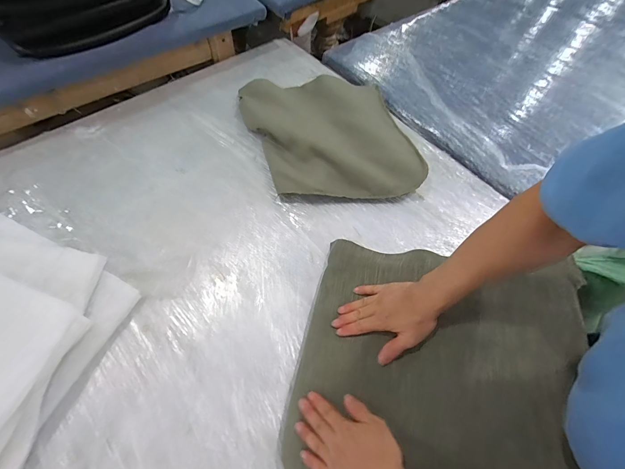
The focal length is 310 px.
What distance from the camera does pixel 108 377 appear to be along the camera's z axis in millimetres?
566

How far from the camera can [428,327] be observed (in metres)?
0.505

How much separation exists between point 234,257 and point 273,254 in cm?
8.7

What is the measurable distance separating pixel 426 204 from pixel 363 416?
52.0cm

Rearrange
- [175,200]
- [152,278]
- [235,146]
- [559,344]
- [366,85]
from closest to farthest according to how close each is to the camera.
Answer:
[559,344]
[152,278]
[175,200]
[235,146]
[366,85]

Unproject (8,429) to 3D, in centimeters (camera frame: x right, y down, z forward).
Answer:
(-47.5, 30.5, 48.2)

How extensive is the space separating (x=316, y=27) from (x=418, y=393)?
1.303 meters

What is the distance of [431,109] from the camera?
957 mm

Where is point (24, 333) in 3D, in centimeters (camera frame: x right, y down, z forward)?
(-49.2, 16.9, 52.6)

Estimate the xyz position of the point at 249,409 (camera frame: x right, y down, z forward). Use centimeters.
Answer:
(-11.3, 31.6, 55.8)

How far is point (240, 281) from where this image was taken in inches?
26.37

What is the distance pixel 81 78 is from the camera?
83.5 centimetres

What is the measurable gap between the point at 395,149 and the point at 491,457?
0.636 metres

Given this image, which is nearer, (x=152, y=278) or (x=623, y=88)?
(x=152, y=278)

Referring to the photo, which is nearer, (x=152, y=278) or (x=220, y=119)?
(x=152, y=278)

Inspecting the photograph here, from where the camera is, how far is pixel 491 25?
120.0 cm

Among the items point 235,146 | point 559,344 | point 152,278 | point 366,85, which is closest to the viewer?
point 559,344

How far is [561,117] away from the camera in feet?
3.243

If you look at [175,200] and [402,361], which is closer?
[402,361]

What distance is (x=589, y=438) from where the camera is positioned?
0.319 metres

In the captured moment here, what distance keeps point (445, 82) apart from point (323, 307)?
0.871 meters

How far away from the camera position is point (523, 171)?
2.784 feet

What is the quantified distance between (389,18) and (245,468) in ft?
9.238
